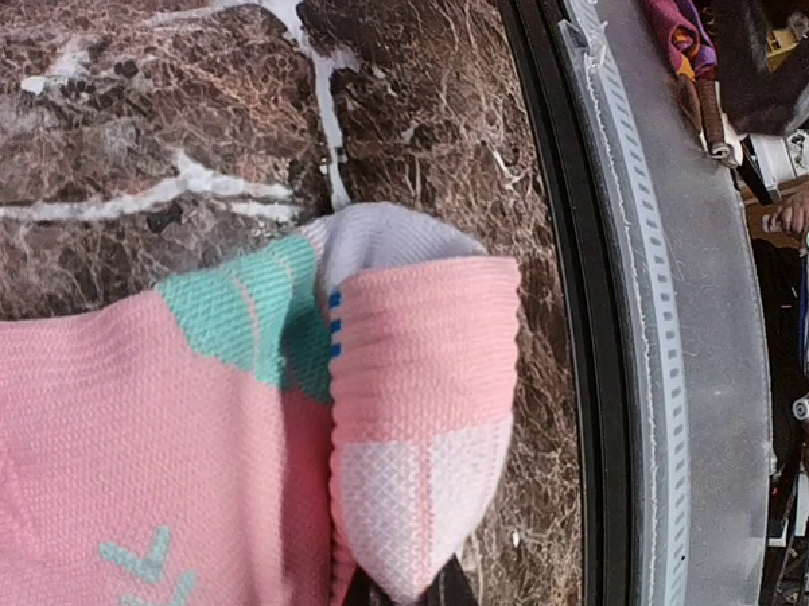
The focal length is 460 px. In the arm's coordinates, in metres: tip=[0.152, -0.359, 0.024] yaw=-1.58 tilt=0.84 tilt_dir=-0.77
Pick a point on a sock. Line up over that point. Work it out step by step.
Sock: pixel (159, 430)
Where the gripper would land: (366, 551)
Error right in the image: about -0.051 m
Error up in the image: about 0.035 m
Image right, in the arm's axes = (cos(yaw), sin(yaw)) = (cos(-1.58), sin(-1.58)) = (-0.009, -1.000)
Image up, in the arm's axes = (-sin(yaw), cos(yaw)) = (1.000, -0.009)
Move = error right * image right + error up * image up = -0.051 * (-0.009, -1.000) + 0.035 * (1.000, -0.009) = (0.035, 0.051) m
Target = tip + move = (0.152, -0.359) + (0.035, 0.051) = (0.187, -0.308) m
Distance to move = sqrt(0.035^2 + 0.051^2) = 0.062 m
Lined up already (within 0.02 m)? 0.062 >= 0.02, so no
